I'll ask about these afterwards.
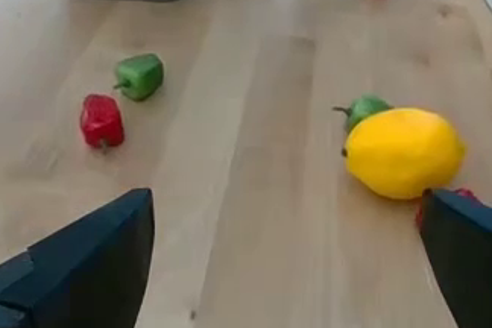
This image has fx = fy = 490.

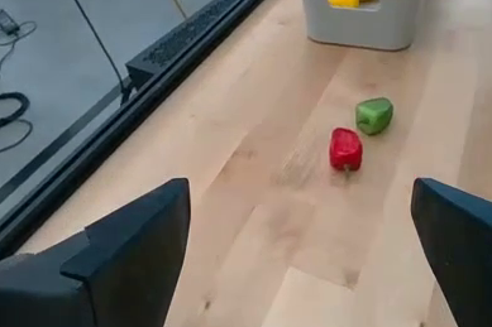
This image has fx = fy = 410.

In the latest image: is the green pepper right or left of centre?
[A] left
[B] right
B
